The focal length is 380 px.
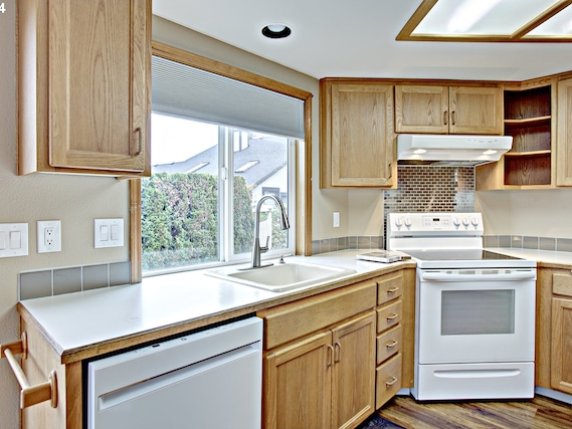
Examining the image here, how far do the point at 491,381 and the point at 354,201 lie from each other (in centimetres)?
146

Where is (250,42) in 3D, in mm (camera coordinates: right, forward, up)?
(-187, 2008, 913)

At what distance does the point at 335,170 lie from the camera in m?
2.57

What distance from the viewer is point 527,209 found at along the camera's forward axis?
2.96 m

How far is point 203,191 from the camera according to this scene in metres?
2.05

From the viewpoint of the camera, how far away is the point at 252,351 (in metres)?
1.33

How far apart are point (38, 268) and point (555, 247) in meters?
3.25

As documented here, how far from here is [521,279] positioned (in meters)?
2.32

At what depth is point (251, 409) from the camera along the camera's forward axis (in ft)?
4.34

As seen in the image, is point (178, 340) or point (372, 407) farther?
point (372, 407)

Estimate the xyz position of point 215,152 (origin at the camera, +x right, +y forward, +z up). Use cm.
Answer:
(-40, 212, 35)

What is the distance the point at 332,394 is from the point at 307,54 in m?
1.80

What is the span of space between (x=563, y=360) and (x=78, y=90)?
9.43ft

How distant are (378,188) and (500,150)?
836mm

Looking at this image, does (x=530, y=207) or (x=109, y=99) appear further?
(x=530, y=207)

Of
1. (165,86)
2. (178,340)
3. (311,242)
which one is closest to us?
(178,340)

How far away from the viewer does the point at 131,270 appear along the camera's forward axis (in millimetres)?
1610

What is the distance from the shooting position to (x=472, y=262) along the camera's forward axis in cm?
230

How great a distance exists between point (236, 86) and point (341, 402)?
1.71m

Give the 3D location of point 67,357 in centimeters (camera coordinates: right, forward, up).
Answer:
(-52, 90, -34)

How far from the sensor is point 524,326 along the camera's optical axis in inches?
92.1

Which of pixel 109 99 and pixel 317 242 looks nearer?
pixel 109 99

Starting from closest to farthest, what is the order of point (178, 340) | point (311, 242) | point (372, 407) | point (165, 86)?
point (178, 340)
point (165, 86)
point (372, 407)
point (311, 242)
